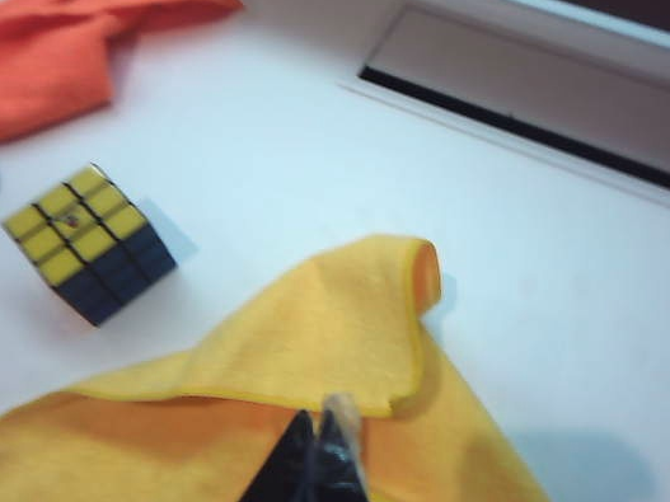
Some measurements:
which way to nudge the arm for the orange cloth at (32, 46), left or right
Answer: left
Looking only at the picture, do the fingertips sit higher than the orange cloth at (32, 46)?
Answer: no
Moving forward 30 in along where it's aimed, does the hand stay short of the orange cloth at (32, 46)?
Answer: no
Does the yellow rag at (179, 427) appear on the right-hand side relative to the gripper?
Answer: no
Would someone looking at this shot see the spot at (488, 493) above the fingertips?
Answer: no
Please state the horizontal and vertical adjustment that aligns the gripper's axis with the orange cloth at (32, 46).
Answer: left 25.0 cm and down 4.8 cm
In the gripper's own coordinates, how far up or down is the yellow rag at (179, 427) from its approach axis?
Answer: down 17.8 cm
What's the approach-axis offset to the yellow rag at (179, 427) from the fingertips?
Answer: 13.0 cm
